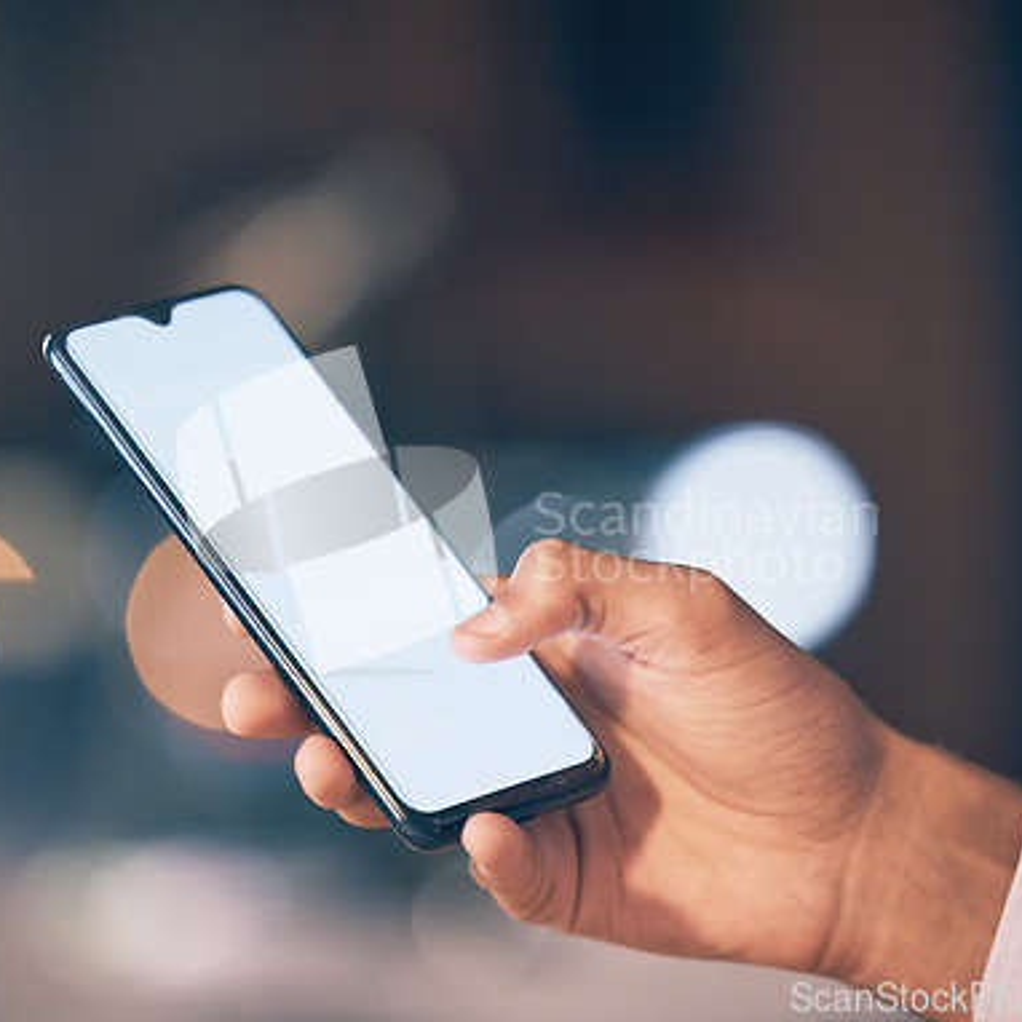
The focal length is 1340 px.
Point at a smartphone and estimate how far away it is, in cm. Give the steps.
Position in the image: (325, 560)
Edges: (127, 314), (528, 817)
Size in pixels = sqrt((528 - 127)^2 + (817 - 314)^2) = 643 px
Real size: about 14.2 cm
Depth = focal length * real size / size in pixels = 1340 * 14.2 / 643 = 29.6 cm
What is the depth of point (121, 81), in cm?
44.2
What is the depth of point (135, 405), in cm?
28.9
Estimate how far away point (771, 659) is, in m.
0.310
